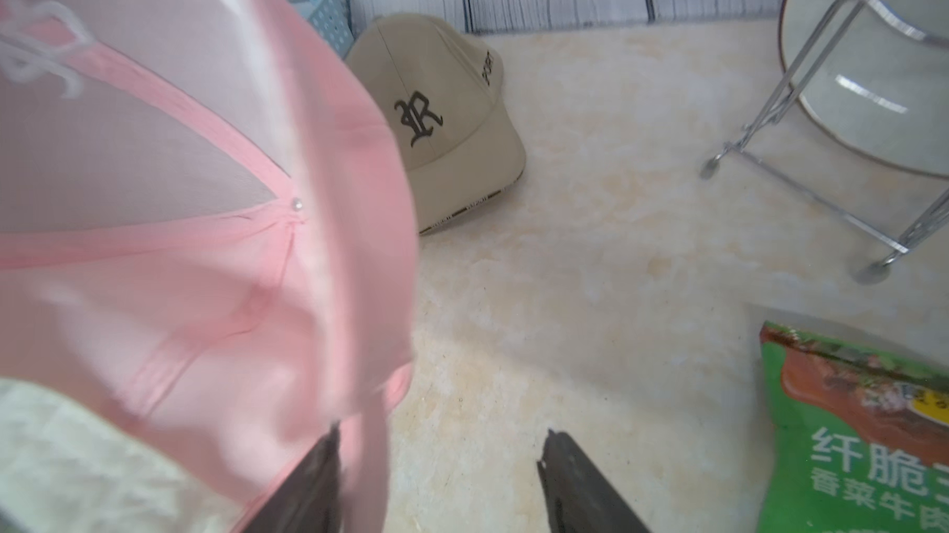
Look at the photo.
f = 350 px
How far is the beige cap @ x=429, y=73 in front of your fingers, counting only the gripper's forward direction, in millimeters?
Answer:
299 mm.
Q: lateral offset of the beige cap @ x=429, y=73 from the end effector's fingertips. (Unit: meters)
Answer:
0.018 m to the left.
